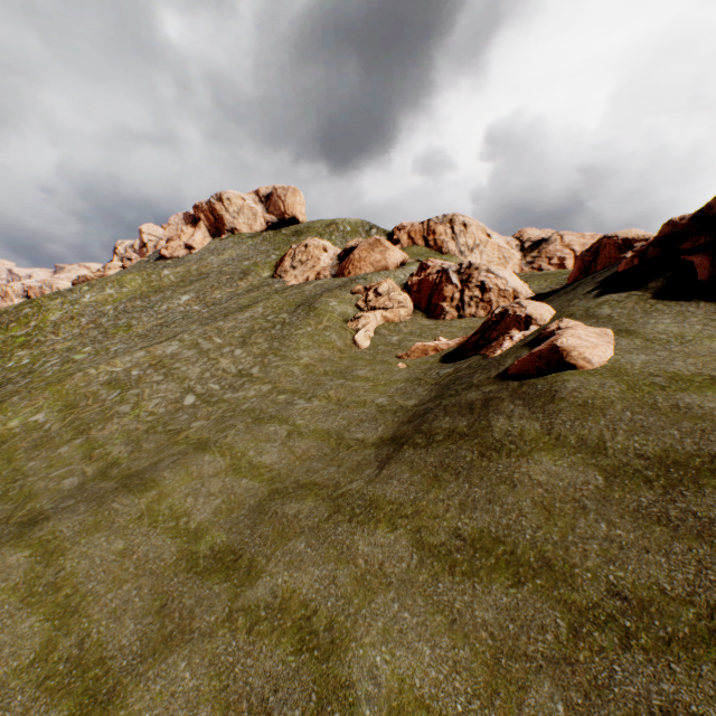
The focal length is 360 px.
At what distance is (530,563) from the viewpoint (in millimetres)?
7293

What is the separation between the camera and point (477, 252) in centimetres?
6203

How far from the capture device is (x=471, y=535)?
8.27m

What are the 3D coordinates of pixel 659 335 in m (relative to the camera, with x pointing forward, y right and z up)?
(12.70, 10.69, 0.81)

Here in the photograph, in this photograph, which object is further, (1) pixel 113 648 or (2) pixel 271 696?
(1) pixel 113 648

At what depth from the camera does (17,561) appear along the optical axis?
1062cm

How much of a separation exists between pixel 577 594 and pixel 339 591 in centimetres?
470

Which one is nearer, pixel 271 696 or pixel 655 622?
pixel 655 622

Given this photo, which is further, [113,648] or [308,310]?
[308,310]

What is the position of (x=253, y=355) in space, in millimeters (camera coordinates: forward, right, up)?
(28328, -8277, 221)

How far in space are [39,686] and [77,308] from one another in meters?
55.6

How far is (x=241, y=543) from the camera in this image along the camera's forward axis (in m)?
10.1

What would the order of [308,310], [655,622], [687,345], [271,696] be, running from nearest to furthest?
[655,622] → [271,696] → [687,345] → [308,310]

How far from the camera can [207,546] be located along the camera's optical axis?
10.4m

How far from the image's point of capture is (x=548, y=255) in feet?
198

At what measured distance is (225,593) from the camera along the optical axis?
28.1 ft

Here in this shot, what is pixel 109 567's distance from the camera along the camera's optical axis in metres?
10.1

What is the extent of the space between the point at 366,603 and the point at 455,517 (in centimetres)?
286

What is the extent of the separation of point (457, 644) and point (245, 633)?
432 cm

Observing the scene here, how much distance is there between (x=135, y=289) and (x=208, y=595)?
197ft

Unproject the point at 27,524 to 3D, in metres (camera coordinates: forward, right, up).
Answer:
(12.82, -11.84, -5.95)

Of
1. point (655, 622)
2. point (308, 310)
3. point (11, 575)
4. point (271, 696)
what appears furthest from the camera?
point (308, 310)

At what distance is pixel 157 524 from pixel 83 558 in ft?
6.46
